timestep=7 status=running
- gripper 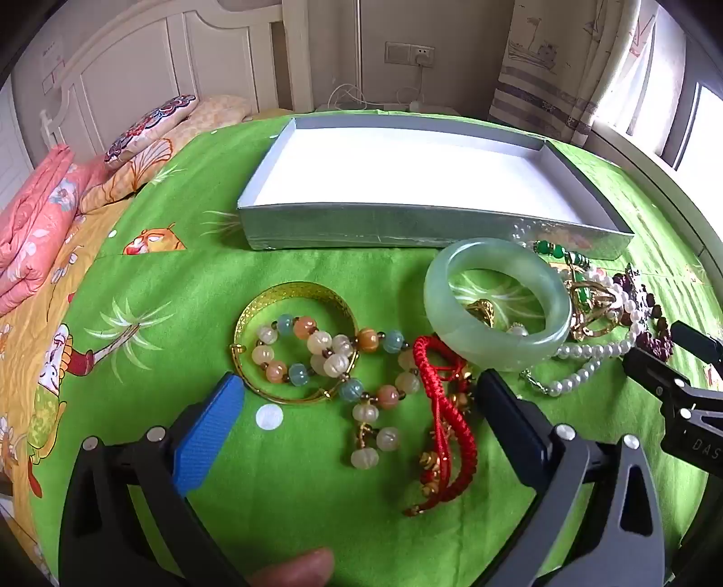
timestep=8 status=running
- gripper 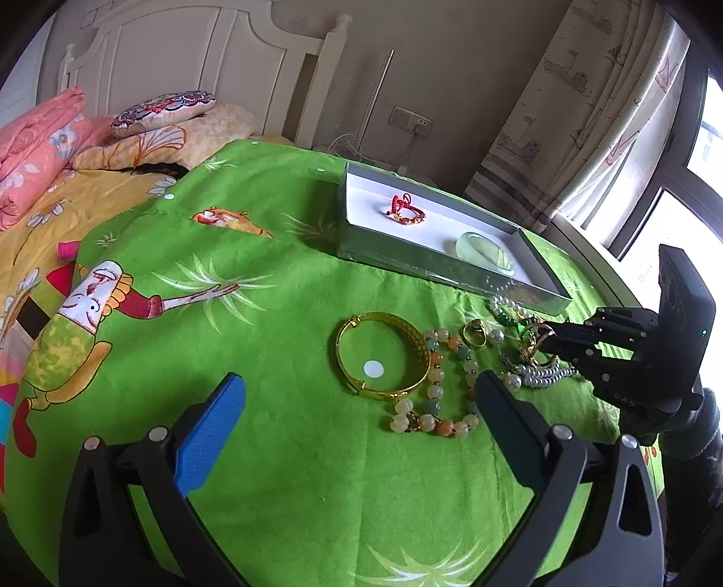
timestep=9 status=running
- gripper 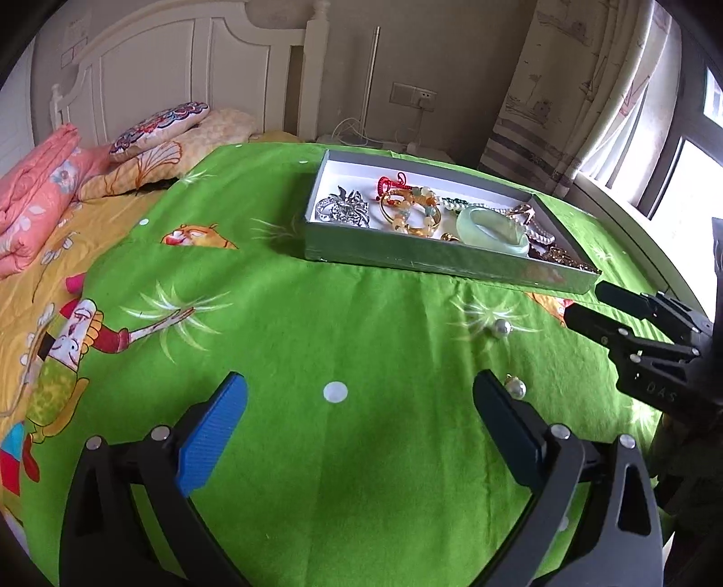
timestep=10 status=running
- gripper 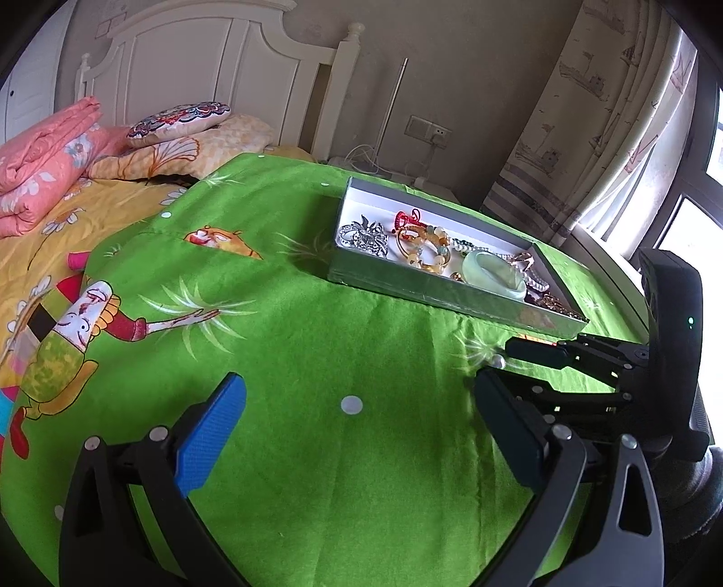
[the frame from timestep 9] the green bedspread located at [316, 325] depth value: 16.2 cm.
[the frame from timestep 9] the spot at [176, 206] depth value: 22.9 cm.
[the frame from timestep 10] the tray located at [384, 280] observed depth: 21.0 cm.
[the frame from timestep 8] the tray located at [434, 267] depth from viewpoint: 23.2 cm.
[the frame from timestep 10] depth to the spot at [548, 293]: 29.9 cm.
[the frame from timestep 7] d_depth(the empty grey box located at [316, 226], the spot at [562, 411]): 4.5 cm.
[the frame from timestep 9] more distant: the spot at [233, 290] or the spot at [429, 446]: The spot at [233, 290].
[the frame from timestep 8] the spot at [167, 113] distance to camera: 51.9 cm.
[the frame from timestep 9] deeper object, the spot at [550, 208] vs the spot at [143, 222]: The spot at [550, 208].
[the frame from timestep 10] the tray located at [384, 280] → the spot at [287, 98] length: 99.5 cm.
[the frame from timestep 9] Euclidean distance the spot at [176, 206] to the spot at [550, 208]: 55.3 cm.
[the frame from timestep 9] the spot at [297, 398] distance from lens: 13.0 cm.
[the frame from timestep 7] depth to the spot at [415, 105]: 73.1 cm.
